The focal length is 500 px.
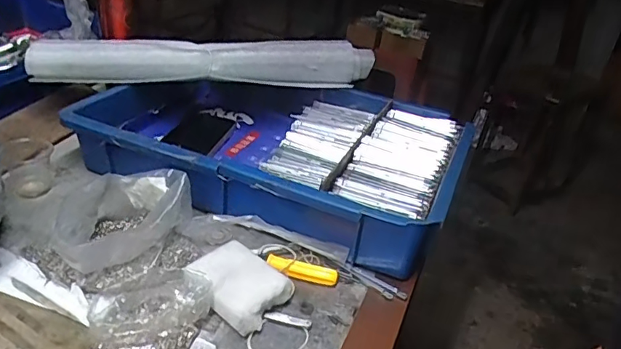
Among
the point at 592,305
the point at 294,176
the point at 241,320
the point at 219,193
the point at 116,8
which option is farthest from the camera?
the point at 592,305

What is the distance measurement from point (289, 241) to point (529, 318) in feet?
3.47

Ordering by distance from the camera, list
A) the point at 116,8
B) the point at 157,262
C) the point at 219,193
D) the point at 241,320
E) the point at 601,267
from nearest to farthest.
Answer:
the point at 241,320 < the point at 157,262 < the point at 219,193 < the point at 116,8 < the point at 601,267

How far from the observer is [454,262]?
4.740ft

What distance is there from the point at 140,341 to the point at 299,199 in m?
0.18

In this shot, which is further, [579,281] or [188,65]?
[579,281]

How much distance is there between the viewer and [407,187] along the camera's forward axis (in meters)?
0.51

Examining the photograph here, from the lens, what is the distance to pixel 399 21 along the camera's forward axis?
1.69 m

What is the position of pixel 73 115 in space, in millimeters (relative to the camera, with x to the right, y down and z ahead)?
(-254, -63, 535)

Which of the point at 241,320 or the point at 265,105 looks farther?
the point at 265,105

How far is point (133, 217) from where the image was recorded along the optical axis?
513 millimetres

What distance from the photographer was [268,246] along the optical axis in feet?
1.63

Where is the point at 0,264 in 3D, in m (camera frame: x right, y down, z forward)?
(-0.277, 0.080, 0.445)

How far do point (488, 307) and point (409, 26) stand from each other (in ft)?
3.10

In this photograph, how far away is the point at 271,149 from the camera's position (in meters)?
0.66

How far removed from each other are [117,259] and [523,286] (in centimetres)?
126.2

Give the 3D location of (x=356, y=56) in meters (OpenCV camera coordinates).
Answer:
(0.062, -0.159, 0.669)

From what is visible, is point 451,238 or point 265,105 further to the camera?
point 451,238

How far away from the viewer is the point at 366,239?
49.5 cm

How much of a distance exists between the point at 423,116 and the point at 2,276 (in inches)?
19.56

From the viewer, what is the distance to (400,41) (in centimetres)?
152.4

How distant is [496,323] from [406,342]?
0.912 feet

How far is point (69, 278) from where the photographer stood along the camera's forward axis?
1.411ft
